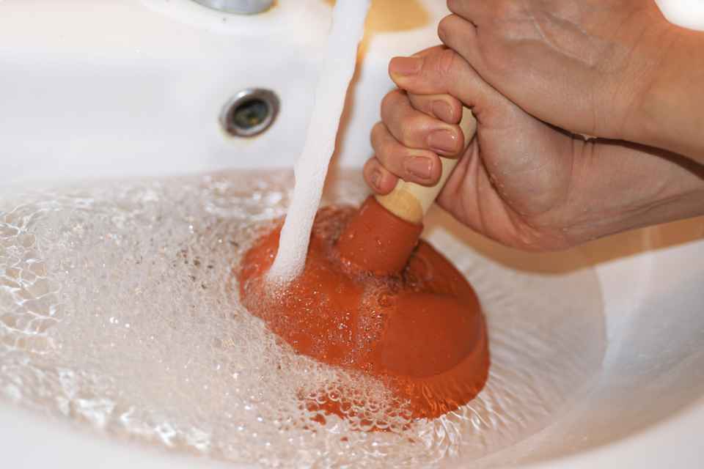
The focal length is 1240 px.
- the plunger cup range from camera: 62.8 cm
- the spot at (492,303) range from camera: 71.2 cm
- the pale wooden handle seen at (419,194) range from camera: 63.8 cm
- the spot at (130,50) range from camera: 64.7 cm
- the spot at (246,103) range from camera: 69.6 cm
- the spot at (394,191) range from camera: 64.2 cm
- Distance (the pale wooden handle seen at (419,194), the plunger cup seen at (379,299)): 5.8 cm
- the spot at (394,191) → the spot at (492,303) length: 11.0 cm
